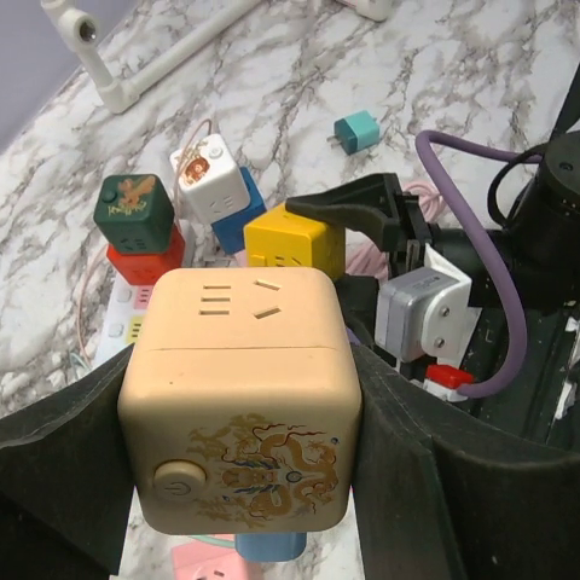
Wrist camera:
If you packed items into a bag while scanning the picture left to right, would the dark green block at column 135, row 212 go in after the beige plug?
no
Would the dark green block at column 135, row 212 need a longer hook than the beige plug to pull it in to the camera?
yes
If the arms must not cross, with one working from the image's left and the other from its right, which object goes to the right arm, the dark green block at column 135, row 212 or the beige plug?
the beige plug
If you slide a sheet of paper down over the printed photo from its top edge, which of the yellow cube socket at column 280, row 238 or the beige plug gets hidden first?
the yellow cube socket
